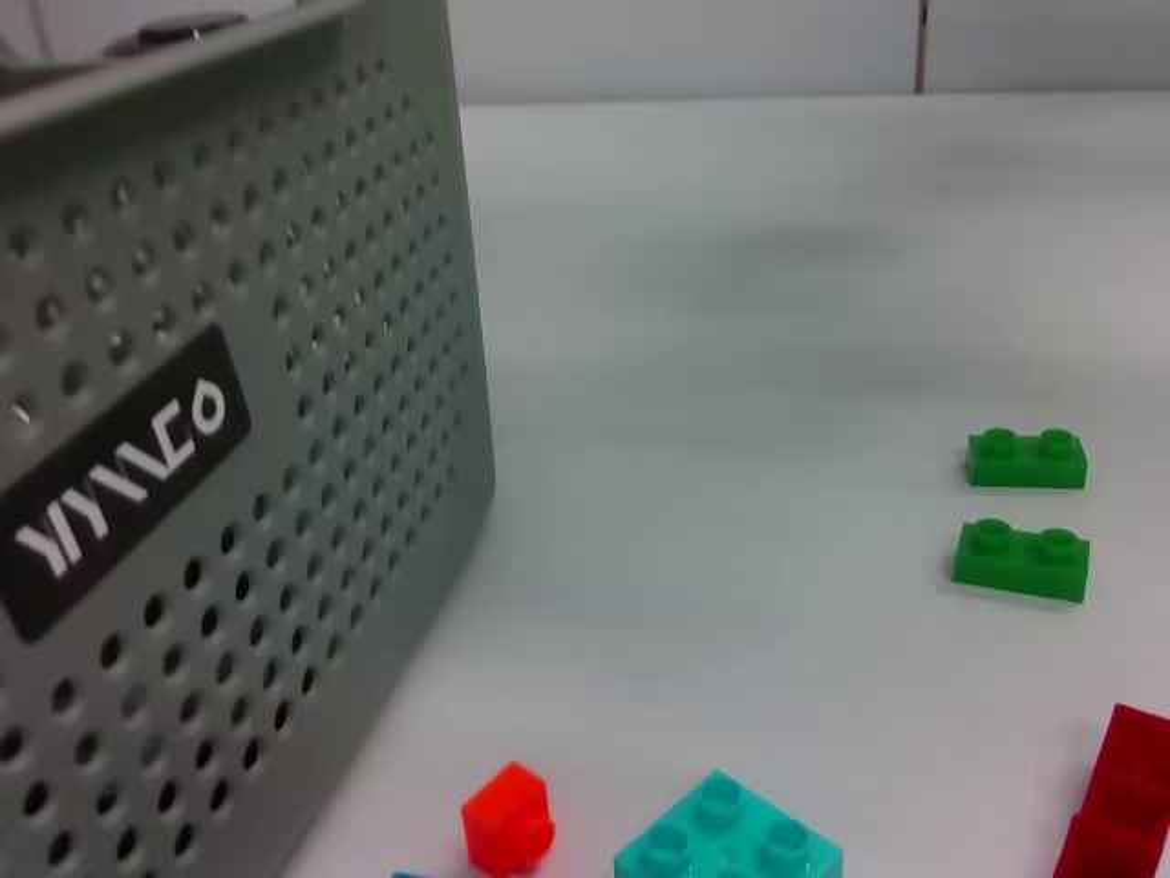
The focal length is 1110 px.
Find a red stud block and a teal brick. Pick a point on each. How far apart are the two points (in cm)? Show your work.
Red stud block: pixel (507, 816), depth: about 22.0 cm
Teal brick: pixel (728, 845), depth: about 21.6 cm
Offset in the image plane: about 4.3 cm
Depth offset = 22.0 - 21.6 = 0.4 cm
Total distance = sqrt(offset in the image plane^2 + depth offset^2) = sqrt(4.3^2 + 0.4^2) = 4.3 cm
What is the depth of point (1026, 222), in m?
0.526
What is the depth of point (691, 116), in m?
0.768
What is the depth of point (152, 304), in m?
0.171
